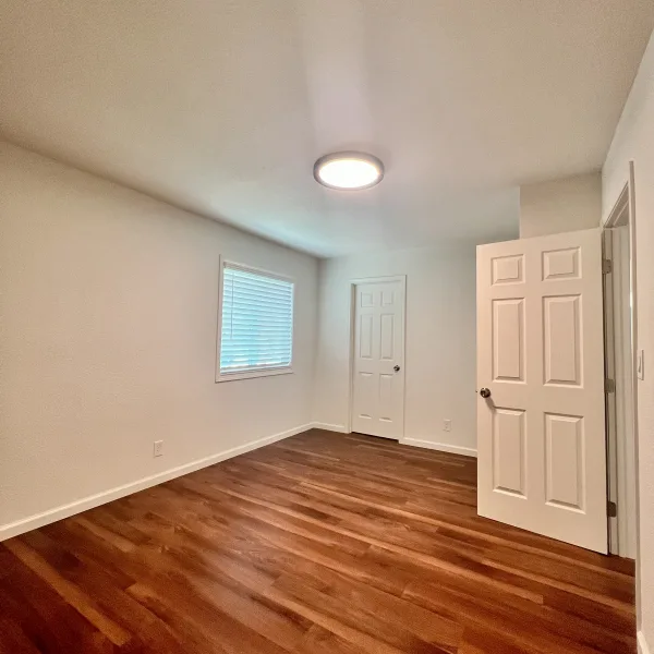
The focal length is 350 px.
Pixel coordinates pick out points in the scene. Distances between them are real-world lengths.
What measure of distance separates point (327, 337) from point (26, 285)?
3.32 meters

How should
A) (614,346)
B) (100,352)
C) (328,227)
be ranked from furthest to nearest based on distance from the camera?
1. (328,227)
2. (100,352)
3. (614,346)

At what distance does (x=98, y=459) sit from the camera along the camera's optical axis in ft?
8.37

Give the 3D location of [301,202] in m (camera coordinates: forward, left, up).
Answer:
(2.90, 0.21, 1.04)

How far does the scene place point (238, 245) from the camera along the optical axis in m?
3.71

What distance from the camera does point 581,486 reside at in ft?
7.03

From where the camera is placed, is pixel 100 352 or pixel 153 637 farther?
pixel 100 352

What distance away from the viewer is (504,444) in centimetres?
241

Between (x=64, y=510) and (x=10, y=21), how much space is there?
2659mm

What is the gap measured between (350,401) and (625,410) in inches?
120

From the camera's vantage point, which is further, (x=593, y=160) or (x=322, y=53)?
(x=593, y=160)

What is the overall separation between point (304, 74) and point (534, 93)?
3.43 ft

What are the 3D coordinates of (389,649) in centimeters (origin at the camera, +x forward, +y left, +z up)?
(140, -25, -129)

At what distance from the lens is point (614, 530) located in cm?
207

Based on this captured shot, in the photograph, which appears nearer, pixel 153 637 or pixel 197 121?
pixel 153 637

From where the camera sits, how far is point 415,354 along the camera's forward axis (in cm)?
423

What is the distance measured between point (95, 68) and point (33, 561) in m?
2.49

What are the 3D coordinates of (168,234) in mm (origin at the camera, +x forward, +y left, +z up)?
(3025, 1372, 797)

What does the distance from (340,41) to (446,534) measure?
268 cm

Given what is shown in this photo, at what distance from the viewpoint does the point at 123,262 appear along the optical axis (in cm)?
270

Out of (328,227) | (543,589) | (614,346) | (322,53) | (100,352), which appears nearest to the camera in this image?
(322,53)

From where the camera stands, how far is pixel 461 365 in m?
3.95

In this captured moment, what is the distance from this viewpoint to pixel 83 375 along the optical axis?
2.46 meters
